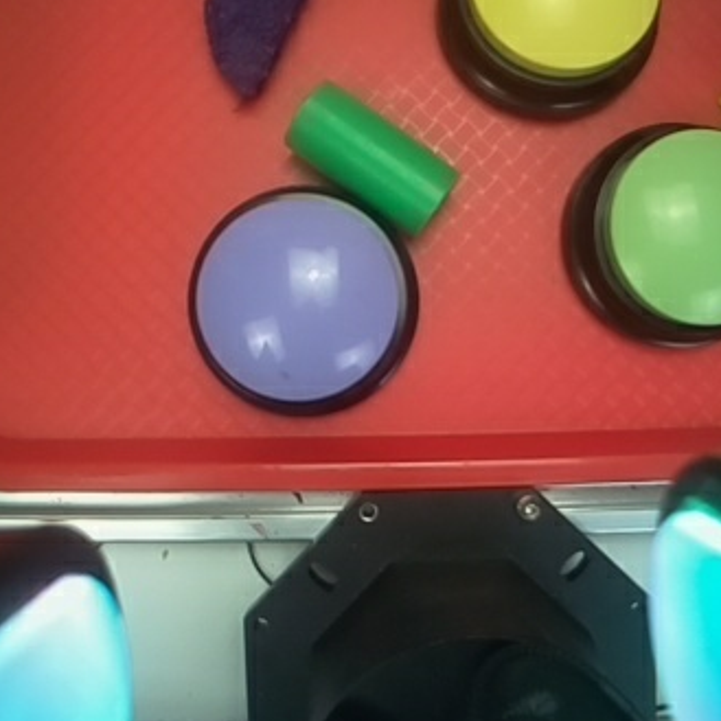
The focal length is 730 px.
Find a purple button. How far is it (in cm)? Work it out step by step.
Location: (301, 301)
Edges: (221, 381), (379, 223)
Span in pixels = √((379 − 221)² + (381 − 223)²) = 223 px
Physical span ≈ 7.9 cm
Depth = focal length × physical span / span in pixels = 730 × 7.9 / 223 = 25.9 cm
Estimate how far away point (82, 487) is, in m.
0.267
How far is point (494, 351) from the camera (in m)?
0.287
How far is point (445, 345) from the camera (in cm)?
28.7
